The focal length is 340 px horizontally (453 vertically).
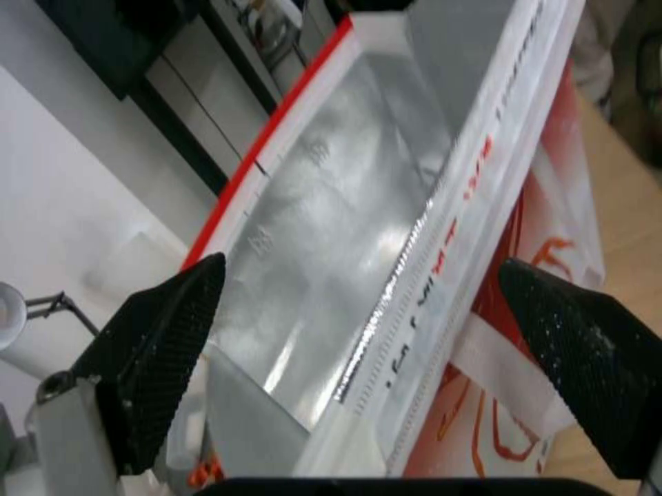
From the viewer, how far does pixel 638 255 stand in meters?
0.333

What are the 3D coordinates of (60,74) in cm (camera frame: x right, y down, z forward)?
(-59.6, -28.9, 73.6)

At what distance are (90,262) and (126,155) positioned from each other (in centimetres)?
28.5

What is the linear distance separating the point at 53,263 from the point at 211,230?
94.0 cm

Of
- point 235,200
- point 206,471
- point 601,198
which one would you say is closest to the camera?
point 235,200

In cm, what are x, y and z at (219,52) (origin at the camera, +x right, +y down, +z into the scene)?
(-36.8, -49.0, 111.1)

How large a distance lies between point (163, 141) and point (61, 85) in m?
0.235

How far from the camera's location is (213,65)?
3.513ft

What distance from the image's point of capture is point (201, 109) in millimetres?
981

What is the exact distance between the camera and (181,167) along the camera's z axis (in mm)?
946

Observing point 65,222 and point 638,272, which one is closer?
point 638,272

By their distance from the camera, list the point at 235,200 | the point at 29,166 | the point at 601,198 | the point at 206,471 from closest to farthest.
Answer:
1. the point at 235,200
2. the point at 601,198
3. the point at 206,471
4. the point at 29,166

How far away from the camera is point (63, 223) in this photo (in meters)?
0.852

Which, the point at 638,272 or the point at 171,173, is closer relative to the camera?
the point at 638,272

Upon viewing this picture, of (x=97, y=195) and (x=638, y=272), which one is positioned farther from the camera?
(x=97, y=195)

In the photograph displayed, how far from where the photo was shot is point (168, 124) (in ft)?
2.818

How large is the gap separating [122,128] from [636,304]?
3.242 feet

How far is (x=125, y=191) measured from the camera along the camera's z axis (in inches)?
31.20

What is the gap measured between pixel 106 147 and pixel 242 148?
399 millimetres

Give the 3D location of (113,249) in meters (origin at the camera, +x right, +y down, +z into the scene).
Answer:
(-0.580, 0.001, 0.894)

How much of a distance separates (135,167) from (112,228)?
13.6 centimetres

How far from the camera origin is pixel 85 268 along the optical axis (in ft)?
3.087

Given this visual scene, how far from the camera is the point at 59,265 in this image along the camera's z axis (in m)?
0.937
